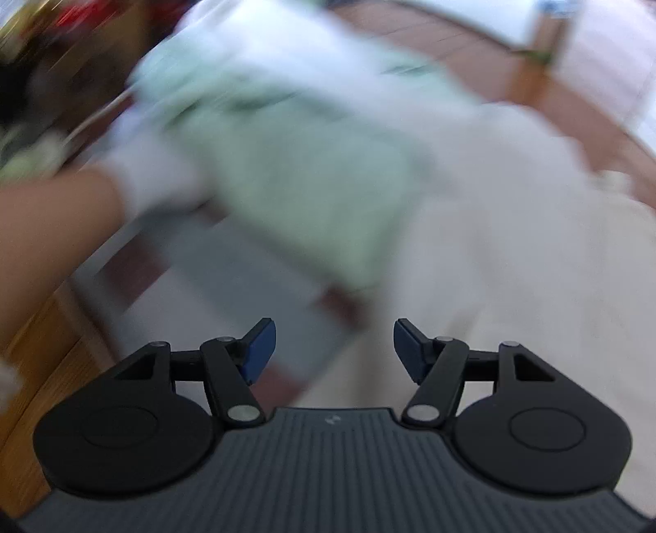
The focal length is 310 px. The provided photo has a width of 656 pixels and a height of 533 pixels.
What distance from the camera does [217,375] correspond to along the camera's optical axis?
3.11 inches

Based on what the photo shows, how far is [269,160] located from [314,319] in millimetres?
152

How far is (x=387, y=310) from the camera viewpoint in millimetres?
241

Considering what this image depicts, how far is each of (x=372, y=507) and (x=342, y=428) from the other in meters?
0.02

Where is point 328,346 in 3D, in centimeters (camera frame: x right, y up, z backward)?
(-0.3, -6.7, -24.5)

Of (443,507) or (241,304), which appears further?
(241,304)

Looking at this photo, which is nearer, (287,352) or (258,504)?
(258,504)

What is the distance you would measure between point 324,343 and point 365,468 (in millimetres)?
199

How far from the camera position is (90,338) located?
23.4 centimetres

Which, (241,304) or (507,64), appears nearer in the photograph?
(241,304)

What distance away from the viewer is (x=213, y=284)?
0.27m

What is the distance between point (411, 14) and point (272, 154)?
1.11 m

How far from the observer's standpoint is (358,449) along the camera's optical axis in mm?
55

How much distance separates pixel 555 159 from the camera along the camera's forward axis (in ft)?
1.04

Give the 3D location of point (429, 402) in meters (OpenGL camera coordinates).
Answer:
(0.024, -0.034, -0.068)

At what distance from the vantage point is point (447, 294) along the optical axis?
0.24 metres

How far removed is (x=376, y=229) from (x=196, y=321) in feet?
0.59

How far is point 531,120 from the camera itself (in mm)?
336

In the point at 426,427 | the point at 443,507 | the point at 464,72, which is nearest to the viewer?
the point at 443,507

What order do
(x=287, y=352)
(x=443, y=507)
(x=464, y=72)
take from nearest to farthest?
(x=443, y=507), (x=287, y=352), (x=464, y=72)

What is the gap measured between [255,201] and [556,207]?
339mm

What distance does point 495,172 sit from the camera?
0.29 meters

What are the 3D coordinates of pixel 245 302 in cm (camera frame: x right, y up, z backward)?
(-7.5, -3.3, -25.8)
